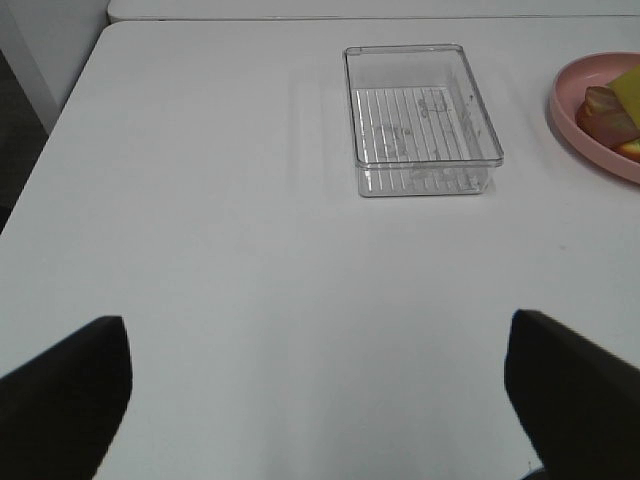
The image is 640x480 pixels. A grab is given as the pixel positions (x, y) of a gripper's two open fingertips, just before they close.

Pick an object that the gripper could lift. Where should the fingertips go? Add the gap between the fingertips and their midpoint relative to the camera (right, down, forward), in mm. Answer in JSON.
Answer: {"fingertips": [[444, 108], [487, 104]], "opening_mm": 47, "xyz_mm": [158, -120, 532]}

